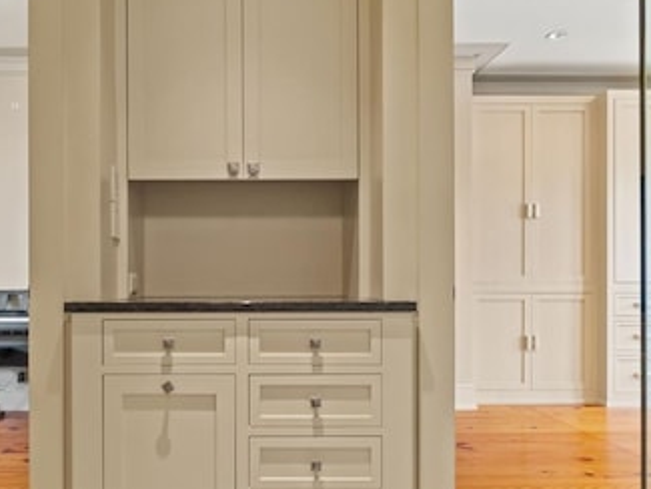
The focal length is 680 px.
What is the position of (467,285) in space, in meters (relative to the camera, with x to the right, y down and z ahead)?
(0.98, 0.29, 4.88)

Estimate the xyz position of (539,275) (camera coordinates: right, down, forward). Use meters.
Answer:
(1.51, 0.23, 5.07)

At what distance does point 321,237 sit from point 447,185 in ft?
2.34

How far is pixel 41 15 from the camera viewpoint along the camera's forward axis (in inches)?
79.2

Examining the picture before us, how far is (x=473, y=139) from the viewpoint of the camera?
16.4 feet

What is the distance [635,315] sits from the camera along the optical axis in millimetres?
5033

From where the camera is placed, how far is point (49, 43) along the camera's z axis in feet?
6.62

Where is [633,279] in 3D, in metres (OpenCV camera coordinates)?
(2.11, 0.25, 4.98)

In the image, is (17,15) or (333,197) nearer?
(333,197)

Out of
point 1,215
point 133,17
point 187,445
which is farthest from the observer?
point 1,215

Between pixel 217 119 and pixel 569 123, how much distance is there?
11.3 ft

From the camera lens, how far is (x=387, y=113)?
7.09 ft

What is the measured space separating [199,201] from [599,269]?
3.40 metres

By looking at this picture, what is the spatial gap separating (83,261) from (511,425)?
317cm

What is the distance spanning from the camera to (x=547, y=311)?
16.7ft

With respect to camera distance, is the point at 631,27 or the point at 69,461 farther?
the point at 631,27

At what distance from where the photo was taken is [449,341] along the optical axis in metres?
2.12

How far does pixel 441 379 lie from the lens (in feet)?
6.89

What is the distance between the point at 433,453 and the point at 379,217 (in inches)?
29.4

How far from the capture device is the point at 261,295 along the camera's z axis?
2.67 m

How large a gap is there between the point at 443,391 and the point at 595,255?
3.37 m

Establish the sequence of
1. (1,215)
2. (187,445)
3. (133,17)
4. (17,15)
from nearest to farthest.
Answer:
(187,445), (133,17), (17,15), (1,215)

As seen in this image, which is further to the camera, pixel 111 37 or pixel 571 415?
pixel 571 415
